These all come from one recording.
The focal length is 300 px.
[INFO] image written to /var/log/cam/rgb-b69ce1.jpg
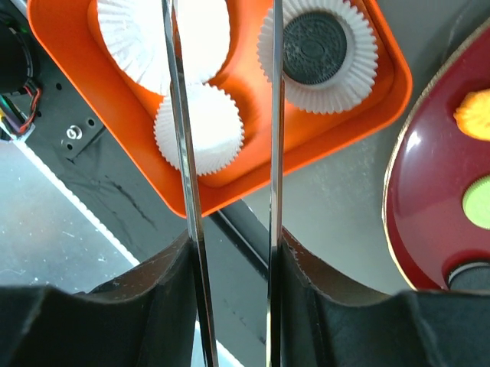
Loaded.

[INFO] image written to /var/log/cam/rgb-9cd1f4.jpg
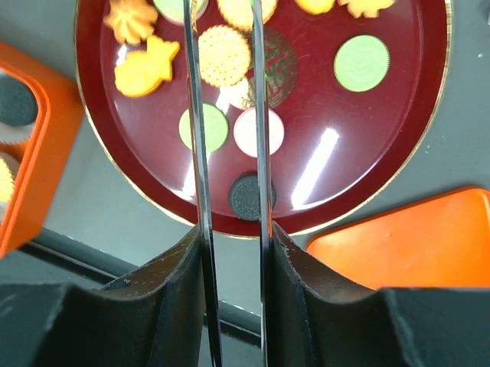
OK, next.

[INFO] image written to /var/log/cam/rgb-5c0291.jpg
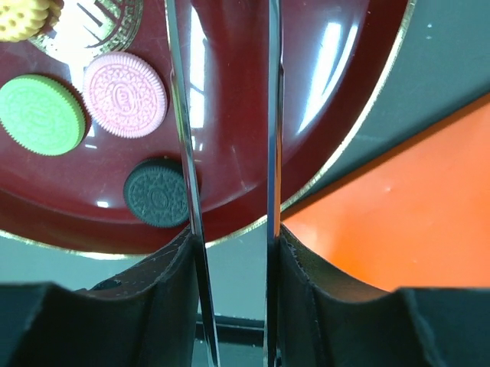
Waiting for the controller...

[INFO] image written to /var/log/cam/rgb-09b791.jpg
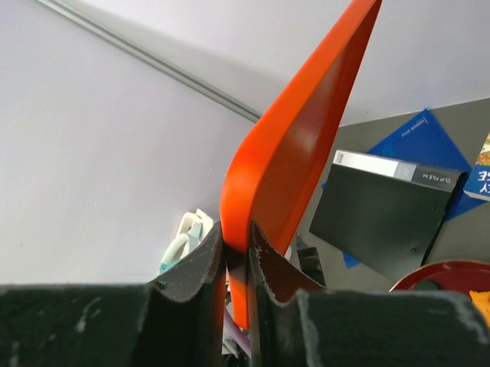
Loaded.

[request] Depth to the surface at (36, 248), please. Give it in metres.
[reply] 0.738 metres
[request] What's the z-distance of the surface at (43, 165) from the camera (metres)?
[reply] 0.739 metres
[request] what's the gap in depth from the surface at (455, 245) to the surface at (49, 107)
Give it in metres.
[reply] 0.220 metres
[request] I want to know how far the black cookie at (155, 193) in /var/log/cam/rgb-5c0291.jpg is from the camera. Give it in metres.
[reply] 0.181 metres
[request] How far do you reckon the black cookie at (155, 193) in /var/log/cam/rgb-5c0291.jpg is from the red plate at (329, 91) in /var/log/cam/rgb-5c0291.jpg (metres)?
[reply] 0.115 metres
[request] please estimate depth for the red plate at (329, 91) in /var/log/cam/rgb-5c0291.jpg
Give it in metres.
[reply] 0.158 metres
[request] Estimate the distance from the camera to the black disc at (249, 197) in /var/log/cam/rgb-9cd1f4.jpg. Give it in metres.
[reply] 0.282 metres
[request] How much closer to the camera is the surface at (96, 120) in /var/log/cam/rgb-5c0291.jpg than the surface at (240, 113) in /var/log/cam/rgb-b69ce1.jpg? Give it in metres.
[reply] 0.077 metres
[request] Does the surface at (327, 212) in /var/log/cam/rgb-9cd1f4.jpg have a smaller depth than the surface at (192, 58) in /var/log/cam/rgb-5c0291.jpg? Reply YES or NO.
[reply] NO
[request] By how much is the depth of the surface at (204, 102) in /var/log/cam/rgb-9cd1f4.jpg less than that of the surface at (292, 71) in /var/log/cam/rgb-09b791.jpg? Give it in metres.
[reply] 0.431 metres
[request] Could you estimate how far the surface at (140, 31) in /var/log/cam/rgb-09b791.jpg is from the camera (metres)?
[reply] 0.740 metres
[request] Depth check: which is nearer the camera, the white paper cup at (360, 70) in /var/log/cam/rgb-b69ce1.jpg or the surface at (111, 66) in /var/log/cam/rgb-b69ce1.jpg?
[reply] the white paper cup at (360, 70) in /var/log/cam/rgb-b69ce1.jpg
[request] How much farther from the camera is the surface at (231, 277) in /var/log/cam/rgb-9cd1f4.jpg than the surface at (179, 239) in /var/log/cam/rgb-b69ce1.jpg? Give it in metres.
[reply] 0.212 metres
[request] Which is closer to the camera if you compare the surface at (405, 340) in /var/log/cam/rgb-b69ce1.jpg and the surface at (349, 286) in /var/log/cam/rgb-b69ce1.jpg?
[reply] the surface at (405, 340) in /var/log/cam/rgb-b69ce1.jpg
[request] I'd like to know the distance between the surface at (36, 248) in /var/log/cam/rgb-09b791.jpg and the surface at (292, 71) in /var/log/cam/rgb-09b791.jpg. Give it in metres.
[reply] 0.762 metres
